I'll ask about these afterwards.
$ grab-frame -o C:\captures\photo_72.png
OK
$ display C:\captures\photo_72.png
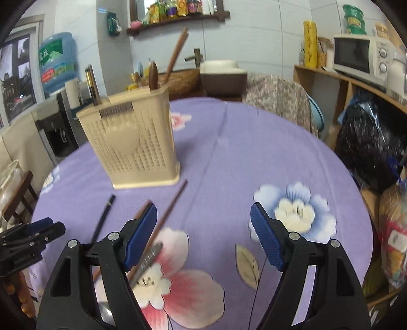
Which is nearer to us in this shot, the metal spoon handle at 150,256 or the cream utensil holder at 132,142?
Going with the metal spoon handle.
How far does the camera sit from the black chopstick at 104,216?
Maybe 0.210 metres.
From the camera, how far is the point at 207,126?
Somewhere near 0.428 metres.
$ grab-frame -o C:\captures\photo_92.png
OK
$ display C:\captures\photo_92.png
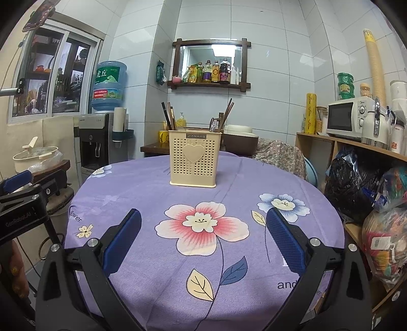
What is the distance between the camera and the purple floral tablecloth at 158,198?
The purple floral tablecloth at 158,198 sits about 0.356 metres away.
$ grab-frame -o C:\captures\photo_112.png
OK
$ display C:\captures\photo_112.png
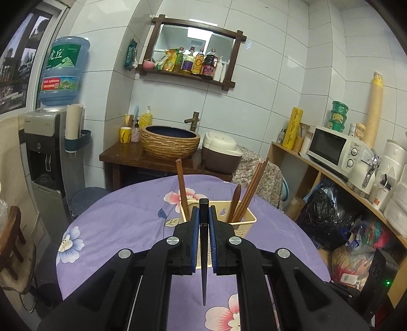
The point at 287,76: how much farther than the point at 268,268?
The point at 287,76 is farther by 1.042 metres.
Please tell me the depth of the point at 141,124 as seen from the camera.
That's 1.073 metres.
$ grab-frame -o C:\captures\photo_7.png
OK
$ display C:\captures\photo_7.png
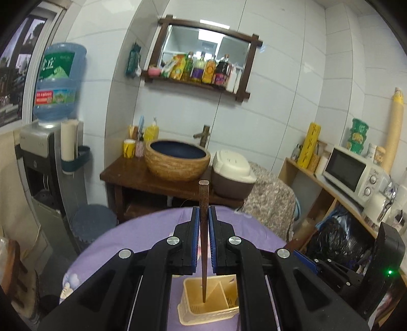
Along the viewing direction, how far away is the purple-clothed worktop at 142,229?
0.463 metres or so.
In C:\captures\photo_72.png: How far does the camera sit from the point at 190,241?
Its depth is about 0.180 metres.
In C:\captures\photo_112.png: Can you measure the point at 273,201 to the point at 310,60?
~1.426 metres
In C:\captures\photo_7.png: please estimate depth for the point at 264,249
Depth: 0.489 metres.
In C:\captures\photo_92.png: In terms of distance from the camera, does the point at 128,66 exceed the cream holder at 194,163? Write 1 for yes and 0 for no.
1
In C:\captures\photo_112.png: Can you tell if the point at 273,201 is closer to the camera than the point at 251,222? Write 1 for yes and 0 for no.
0
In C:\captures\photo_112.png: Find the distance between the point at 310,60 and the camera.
Its depth is about 0.972 metres.
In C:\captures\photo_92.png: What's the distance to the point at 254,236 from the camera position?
Around 0.241 metres.
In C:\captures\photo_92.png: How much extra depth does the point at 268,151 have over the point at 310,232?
0.727 metres behind.
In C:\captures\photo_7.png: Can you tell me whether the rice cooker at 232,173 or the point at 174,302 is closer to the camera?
the point at 174,302
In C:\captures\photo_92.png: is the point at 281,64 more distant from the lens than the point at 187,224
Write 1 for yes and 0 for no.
1
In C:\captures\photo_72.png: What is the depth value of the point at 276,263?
That's 0.063 metres.
